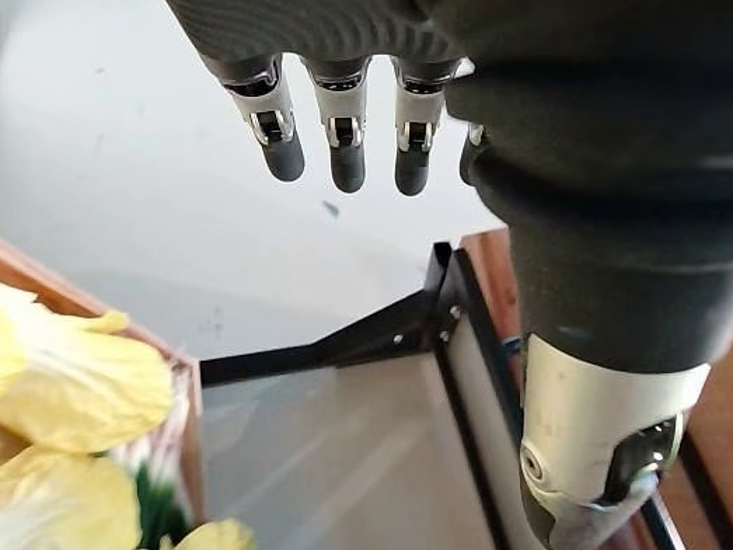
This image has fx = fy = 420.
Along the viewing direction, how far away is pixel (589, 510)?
3.7 inches
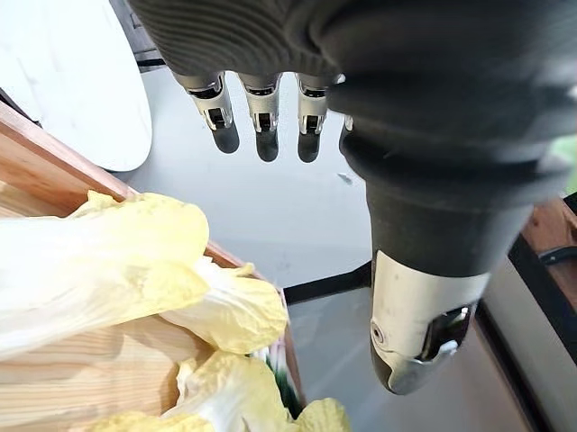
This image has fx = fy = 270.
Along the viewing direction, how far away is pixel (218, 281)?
14.3 inches
